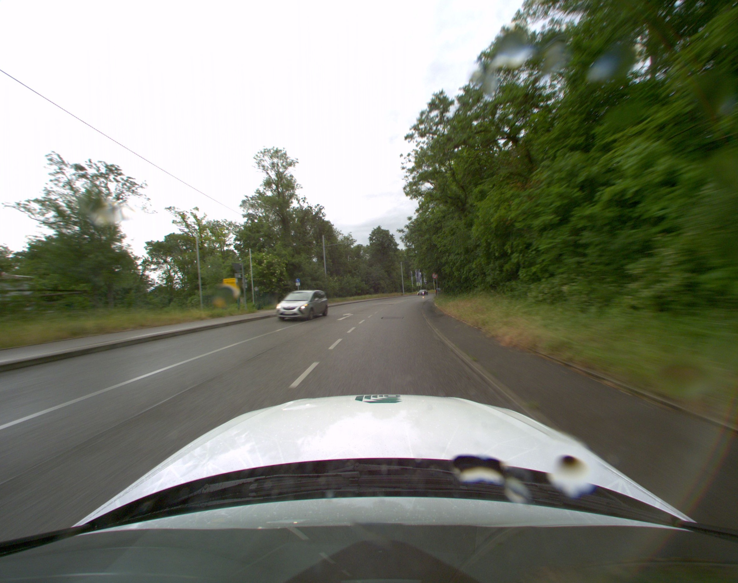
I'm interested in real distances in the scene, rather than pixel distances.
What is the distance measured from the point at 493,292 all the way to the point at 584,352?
342 inches

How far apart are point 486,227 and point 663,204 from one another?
4934mm

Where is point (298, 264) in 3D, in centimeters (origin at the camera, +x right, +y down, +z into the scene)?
(-879, -299, 3226)

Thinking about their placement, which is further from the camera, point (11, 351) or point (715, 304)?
point (11, 351)

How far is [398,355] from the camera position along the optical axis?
6.65m

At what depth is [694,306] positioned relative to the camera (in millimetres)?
4252

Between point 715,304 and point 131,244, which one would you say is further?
point 131,244

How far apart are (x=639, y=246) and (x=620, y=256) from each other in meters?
0.39

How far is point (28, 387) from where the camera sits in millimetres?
4477

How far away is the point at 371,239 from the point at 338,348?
70056 millimetres

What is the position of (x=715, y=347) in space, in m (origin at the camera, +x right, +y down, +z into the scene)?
(4.08, 0.68, 3.30)

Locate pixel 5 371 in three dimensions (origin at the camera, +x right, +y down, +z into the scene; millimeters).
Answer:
(-7152, 1560, 5363)

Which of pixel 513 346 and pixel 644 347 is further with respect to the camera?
pixel 513 346

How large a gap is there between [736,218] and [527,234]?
7361 mm

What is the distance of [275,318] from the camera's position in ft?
52.2

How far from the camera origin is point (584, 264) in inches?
256

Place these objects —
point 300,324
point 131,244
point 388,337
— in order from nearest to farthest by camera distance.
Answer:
point 388,337 < point 300,324 < point 131,244

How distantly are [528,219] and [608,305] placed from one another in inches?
123

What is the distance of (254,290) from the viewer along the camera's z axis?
29384mm

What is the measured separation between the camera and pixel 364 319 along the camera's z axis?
14.8m

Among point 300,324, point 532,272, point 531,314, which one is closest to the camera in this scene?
point 531,314

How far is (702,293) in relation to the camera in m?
4.20

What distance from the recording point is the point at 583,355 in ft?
13.7
